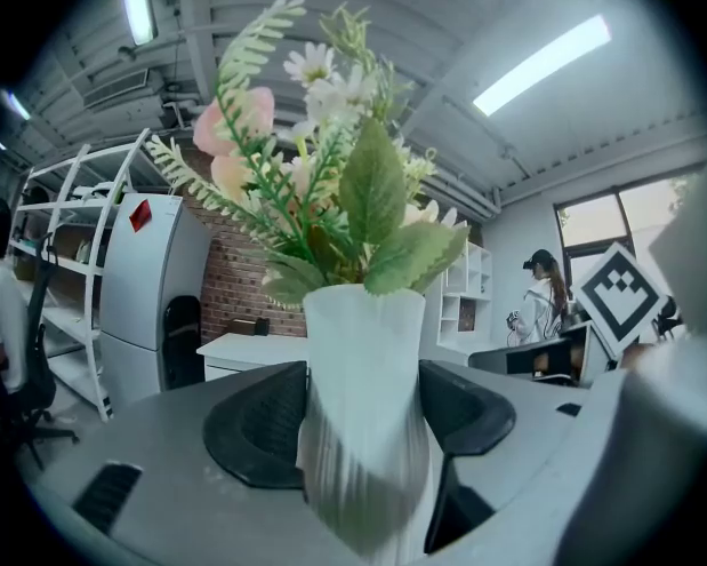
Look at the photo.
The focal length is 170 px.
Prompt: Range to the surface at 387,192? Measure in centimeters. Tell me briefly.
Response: In this image, the depth of the surface at 387,192 is roughly 6.5 centimeters.

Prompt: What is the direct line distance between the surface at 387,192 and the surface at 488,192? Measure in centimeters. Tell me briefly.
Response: The surface at 387,192 and the surface at 488,192 sit about 311.8 centimeters from each other.

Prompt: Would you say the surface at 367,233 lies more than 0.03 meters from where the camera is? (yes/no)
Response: yes

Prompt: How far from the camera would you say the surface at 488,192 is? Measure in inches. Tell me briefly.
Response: The range from the camera to the surface at 488,192 is 79.8 inches.

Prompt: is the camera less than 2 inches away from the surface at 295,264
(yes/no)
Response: no

